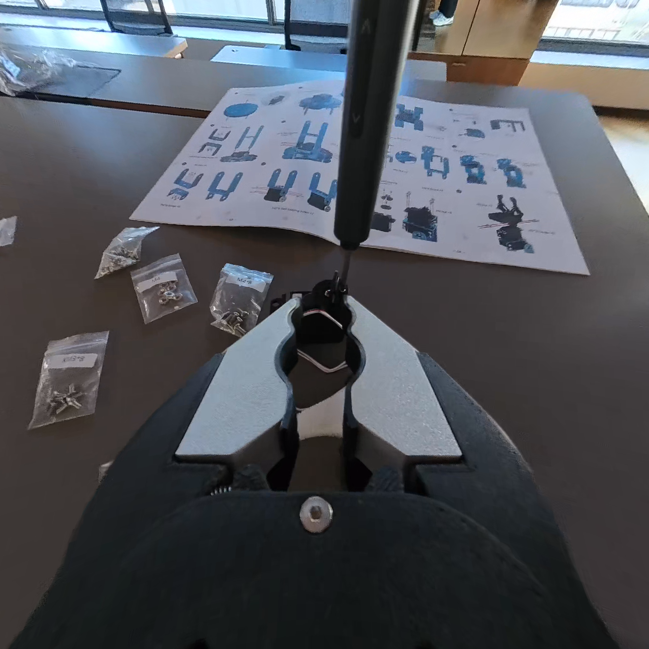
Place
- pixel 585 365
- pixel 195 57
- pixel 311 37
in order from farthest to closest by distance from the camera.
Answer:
pixel 195 57, pixel 311 37, pixel 585 365

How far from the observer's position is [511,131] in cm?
33.6

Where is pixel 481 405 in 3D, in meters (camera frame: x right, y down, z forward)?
(0.101, 0.052, 0.174)

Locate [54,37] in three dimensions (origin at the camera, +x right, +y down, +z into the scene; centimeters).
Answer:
(-159.0, -168.7, 160.2)

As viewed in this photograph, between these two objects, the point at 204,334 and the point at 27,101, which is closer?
the point at 204,334

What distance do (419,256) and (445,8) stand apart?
2.787m

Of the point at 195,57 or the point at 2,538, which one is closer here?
the point at 2,538

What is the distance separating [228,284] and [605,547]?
0.271 metres

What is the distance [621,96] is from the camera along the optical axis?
7.408 feet

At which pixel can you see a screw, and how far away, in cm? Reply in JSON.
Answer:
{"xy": [329, 293], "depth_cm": 15.9}

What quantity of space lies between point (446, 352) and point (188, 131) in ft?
1.298

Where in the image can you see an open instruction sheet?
(386, 168)

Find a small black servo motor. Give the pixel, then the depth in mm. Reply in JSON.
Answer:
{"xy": [317, 325], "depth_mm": 173}

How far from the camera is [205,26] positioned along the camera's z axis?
2658 mm

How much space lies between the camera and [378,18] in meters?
0.066

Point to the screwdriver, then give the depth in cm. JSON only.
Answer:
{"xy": [368, 140], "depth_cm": 8.8}

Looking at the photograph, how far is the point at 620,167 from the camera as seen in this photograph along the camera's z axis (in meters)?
0.299

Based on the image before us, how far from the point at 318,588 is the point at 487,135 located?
0.443m

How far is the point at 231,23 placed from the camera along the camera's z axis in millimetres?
2608

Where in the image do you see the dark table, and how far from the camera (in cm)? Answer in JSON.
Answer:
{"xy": [491, 351], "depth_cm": 19.3}

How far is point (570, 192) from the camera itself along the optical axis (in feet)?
0.915

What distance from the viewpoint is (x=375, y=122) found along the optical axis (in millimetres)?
84
